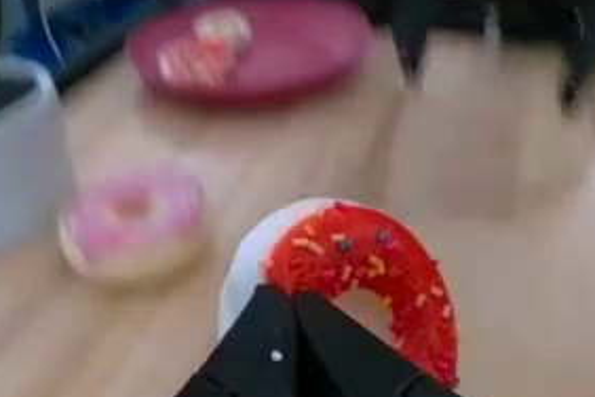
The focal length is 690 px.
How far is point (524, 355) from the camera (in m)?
0.287
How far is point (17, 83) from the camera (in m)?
0.398
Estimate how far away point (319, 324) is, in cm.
9.1
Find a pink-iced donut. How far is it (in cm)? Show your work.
Position in the image: (131, 229)
Opposite edges: (62, 243), (202, 212)
Span in the image = sqrt((202 - 62)**2 + (243 - 212)**2) = 143 px
Real span ~ 7.3 cm
Distance from the camera = focal length * real span / span in the image = 690 * 7.3 / 143 = 35.2 cm
